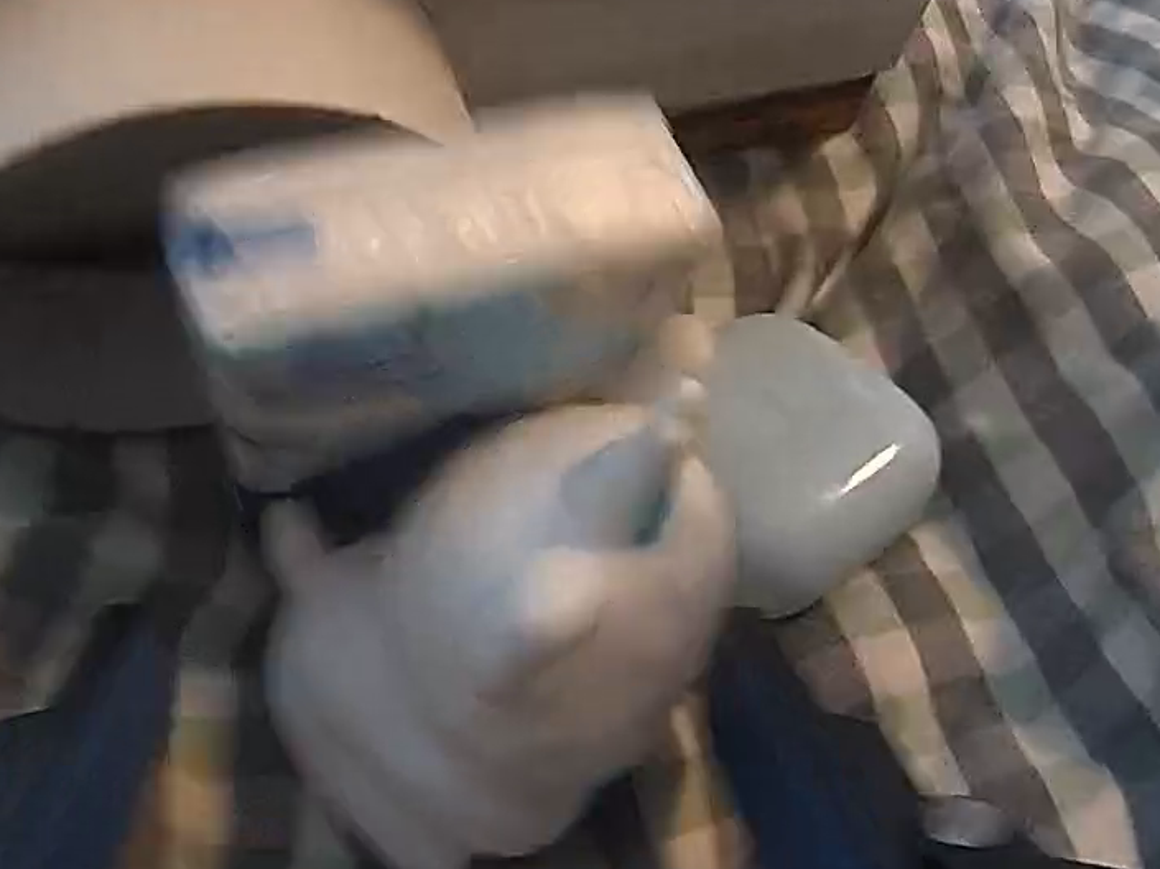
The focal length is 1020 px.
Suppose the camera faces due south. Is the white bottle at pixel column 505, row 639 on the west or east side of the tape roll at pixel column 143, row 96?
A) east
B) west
B
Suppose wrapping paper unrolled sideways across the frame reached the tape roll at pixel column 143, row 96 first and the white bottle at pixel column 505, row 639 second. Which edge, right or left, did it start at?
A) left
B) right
A
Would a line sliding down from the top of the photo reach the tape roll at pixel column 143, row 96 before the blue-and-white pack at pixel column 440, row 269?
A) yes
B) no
A
